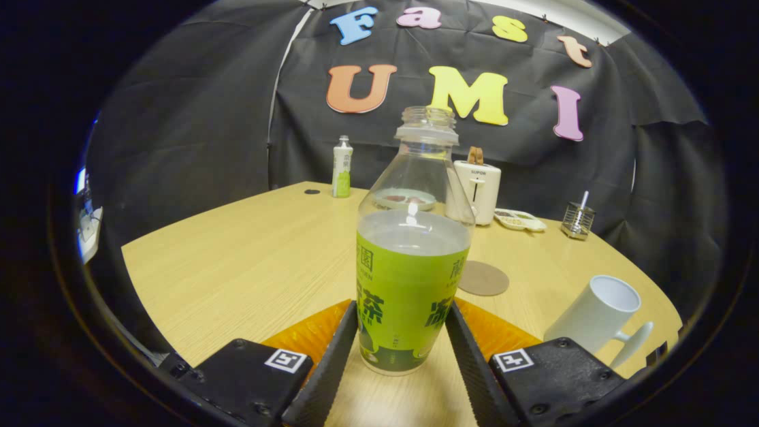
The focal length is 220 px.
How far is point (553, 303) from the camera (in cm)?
21.4
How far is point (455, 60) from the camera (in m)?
0.69
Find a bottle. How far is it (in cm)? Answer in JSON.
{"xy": [414, 225], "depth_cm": 9.4}
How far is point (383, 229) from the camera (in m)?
0.10
